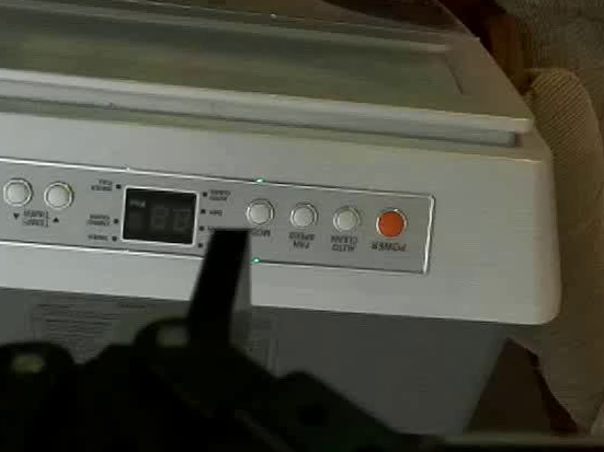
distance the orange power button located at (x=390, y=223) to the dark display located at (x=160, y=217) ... 134 mm
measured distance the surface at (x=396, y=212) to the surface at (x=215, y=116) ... 121 mm
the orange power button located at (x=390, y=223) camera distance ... 474 mm
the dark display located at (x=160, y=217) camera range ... 463 mm
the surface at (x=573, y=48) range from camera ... 835 mm
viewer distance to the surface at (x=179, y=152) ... 458 mm
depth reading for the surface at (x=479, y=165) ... 474 mm
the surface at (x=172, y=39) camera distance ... 536 mm
